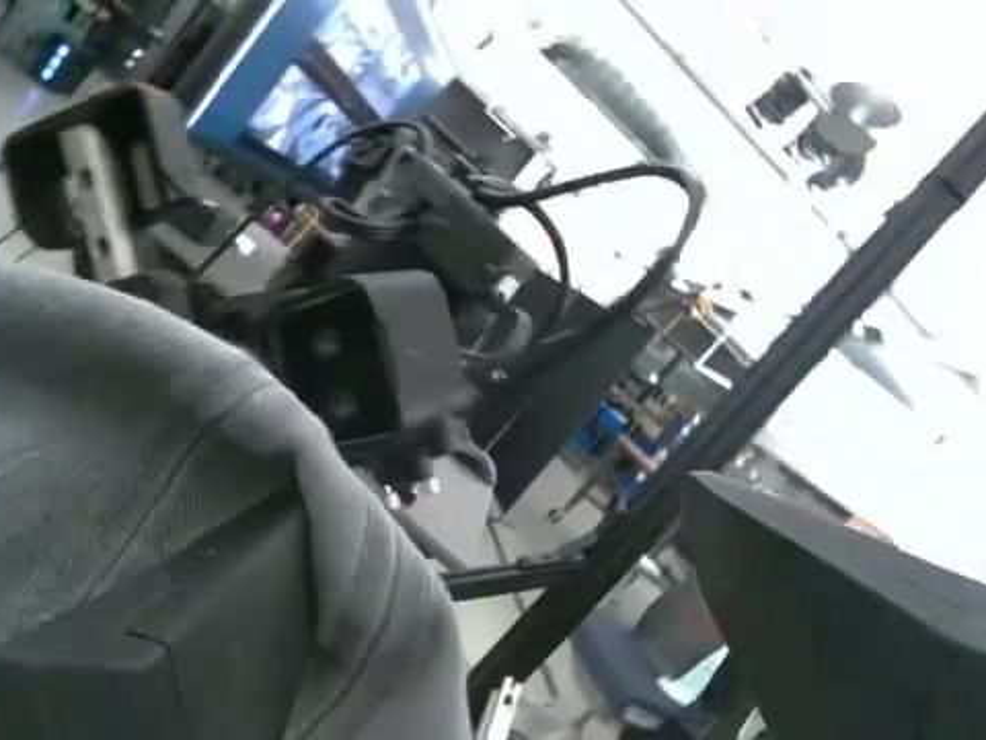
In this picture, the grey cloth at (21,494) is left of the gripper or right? left
